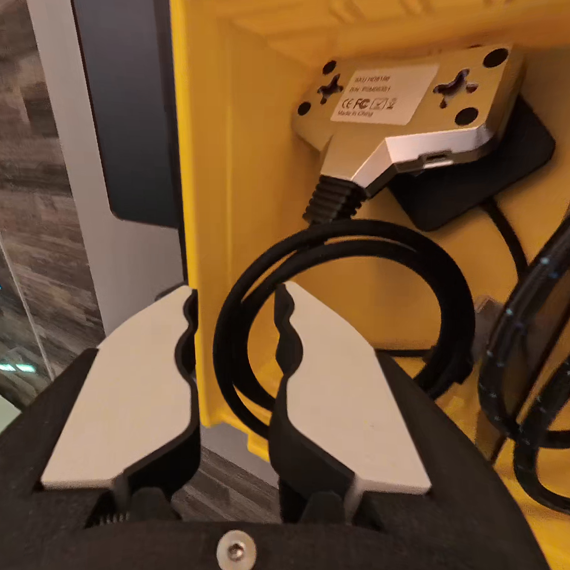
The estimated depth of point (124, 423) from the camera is 6.6 centimetres.
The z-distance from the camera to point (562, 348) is 19.3 centimetres.
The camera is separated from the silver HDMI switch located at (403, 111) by 15.5 centimetres.
